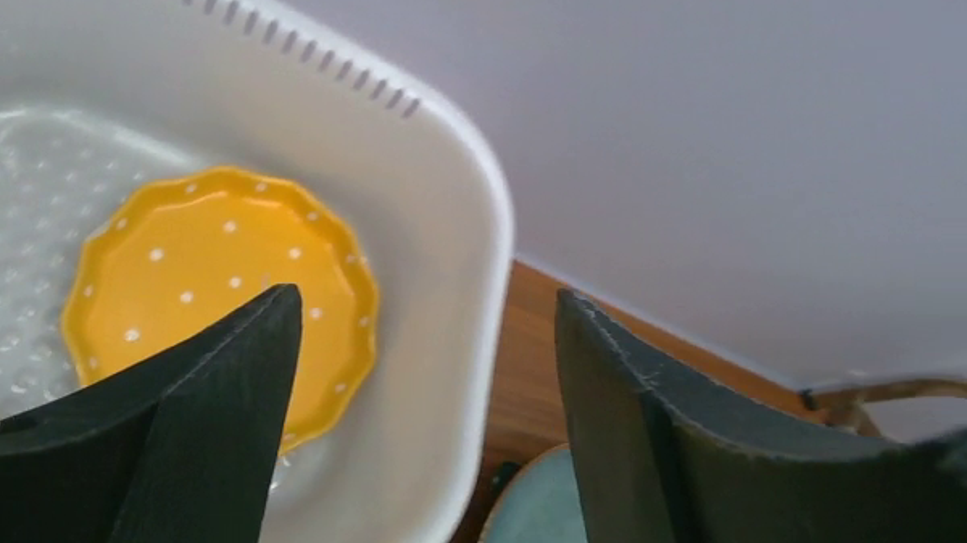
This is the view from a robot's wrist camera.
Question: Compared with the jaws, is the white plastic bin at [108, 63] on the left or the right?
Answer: left

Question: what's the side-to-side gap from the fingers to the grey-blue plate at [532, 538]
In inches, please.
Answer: 2.2 in to the right

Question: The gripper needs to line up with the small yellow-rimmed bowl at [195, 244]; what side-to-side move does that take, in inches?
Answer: 6.6 in to the left

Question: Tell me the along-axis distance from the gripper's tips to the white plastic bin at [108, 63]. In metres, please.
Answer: 0.236 m

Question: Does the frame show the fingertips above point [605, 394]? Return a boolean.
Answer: true

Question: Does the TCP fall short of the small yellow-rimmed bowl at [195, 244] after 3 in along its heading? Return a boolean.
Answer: true

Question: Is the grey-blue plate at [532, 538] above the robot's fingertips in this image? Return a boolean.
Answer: false

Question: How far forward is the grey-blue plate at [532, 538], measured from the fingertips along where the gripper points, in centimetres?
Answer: 2.9 cm

